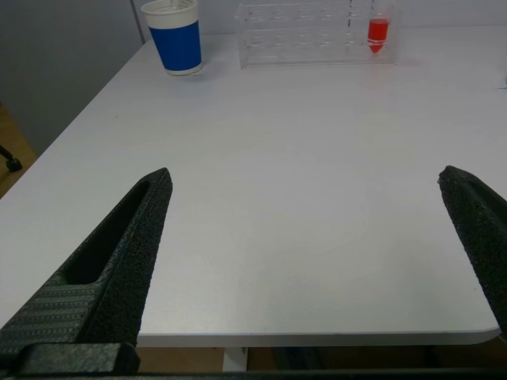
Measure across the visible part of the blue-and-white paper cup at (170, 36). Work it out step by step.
Actual span ≈ 6.5 cm
Edge pixels: (153, 38), (199, 35)
Span in the image = √((199 − 153)² + (38 − 35)²) = 46 px
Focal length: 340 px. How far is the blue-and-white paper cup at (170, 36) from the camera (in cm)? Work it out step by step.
Distance from the camera = focal length × actual span / span in the image = 340 × 6.5 / 46 = 48.0 cm
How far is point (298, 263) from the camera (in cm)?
25.0
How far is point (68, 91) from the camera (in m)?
0.868
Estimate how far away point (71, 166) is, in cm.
35.4
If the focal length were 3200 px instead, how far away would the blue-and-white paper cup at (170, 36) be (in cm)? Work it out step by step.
Distance from the camera = focal length × actual span / span in the image = 3200 × 6.5 / 46 = 452.2 cm
